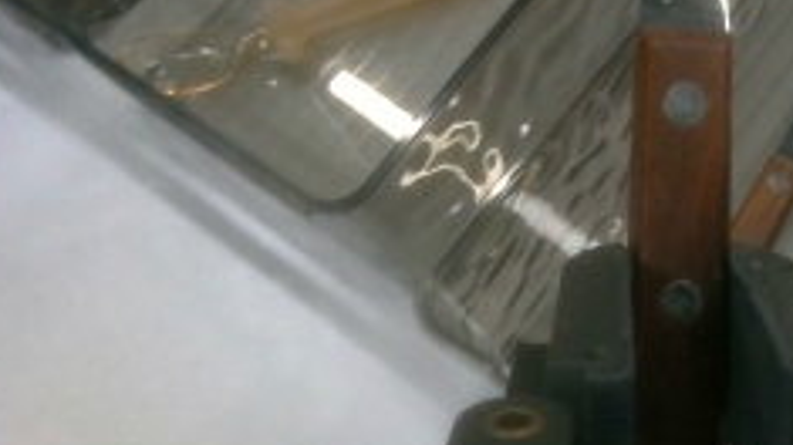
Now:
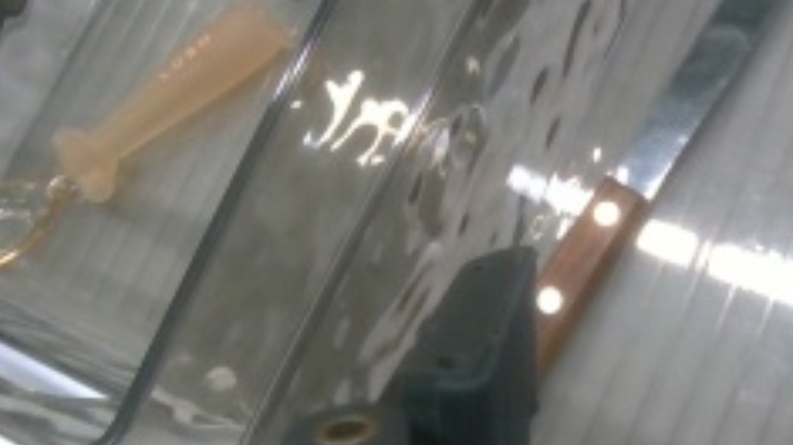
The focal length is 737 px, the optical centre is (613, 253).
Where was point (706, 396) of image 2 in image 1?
hidden
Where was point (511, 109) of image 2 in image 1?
hidden
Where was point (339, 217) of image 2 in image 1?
[545, 92]
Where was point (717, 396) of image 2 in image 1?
hidden
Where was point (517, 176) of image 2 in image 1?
hidden
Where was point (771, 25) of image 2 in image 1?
out of view
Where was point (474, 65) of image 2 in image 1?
out of view
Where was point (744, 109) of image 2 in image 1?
out of view
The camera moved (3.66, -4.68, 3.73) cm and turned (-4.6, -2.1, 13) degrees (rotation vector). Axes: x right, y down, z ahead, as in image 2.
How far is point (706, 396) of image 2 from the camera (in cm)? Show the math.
Match in image 1: hidden, so can't triangulate
Estimated depth: about 19.0 cm
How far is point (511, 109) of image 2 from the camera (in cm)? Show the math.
Match in image 1: hidden, so can't triangulate
Estimated depth: about 17.0 cm
